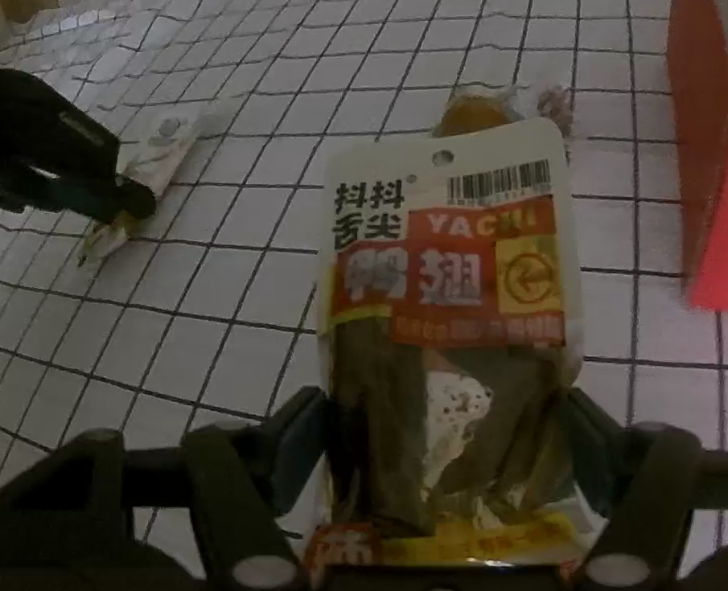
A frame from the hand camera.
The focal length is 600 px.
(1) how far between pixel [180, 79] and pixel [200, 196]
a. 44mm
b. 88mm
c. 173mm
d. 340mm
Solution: c
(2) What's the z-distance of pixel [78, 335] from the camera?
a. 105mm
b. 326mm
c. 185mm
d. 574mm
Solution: b
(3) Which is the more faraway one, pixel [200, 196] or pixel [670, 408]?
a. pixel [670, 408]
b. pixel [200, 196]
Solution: b
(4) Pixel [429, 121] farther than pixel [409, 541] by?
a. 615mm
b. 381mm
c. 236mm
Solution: c
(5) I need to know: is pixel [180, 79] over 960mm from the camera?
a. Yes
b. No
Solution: b
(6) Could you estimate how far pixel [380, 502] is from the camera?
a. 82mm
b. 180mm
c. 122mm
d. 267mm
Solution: c
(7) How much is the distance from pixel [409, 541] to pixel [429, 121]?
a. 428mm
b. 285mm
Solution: b
